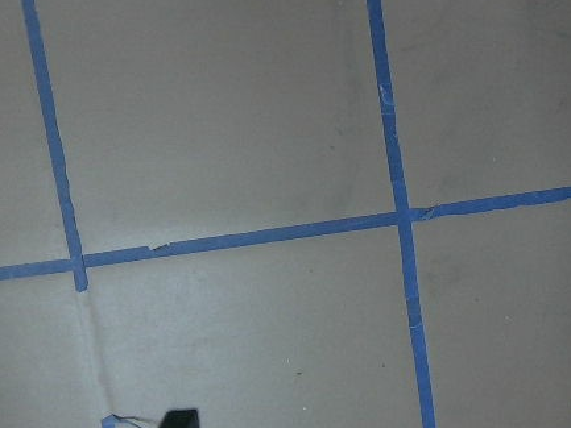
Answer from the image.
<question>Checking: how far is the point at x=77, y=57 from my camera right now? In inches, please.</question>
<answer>17.6 in.</answer>
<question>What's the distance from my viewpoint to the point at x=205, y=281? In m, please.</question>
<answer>I'd say 0.470 m.</answer>
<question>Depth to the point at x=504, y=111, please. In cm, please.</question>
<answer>42.9 cm, roughly.</answer>
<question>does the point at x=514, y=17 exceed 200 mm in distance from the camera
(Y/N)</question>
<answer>Y</answer>
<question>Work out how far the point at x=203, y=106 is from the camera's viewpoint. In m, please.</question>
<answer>I'd say 0.446 m.</answer>
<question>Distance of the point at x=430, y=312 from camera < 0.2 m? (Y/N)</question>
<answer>N</answer>
